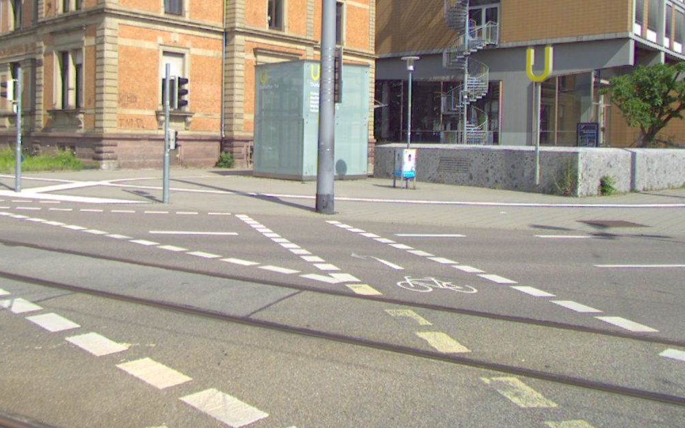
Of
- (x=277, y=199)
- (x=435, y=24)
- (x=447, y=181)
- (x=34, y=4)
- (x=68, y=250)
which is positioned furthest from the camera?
(x=435, y=24)

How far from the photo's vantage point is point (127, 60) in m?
27.4

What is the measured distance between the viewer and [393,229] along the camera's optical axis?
1280 cm

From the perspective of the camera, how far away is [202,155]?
31.3 m

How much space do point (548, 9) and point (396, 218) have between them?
33482 mm

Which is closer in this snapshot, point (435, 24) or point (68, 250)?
point (68, 250)

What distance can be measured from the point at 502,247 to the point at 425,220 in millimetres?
4142

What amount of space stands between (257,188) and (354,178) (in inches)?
230

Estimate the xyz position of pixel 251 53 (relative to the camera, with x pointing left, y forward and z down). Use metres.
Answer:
(4.44, 32.44, -7.58)

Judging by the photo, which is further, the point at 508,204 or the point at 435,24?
the point at 435,24

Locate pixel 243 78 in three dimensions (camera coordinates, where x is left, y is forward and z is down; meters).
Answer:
(4.77, 32.05, -6.30)

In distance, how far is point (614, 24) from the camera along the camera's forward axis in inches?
1657

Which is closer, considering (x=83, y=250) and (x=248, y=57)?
(x=83, y=250)

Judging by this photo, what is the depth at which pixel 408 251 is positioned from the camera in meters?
10.1

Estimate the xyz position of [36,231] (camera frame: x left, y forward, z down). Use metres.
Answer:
(4.63, 9.71, 0.29)

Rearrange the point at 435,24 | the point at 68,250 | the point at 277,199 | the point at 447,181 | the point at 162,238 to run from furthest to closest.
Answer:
the point at 435,24 > the point at 447,181 > the point at 277,199 > the point at 162,238 > the point at 68,250

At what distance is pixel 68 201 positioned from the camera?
51.0ft

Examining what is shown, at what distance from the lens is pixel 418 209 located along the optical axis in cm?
1650

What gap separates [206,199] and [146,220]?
4.61 metres

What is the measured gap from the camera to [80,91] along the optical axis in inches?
1123

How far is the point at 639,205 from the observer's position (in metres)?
19.4

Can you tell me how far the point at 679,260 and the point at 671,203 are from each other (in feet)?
33.1

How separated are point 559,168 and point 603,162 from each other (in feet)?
4.60
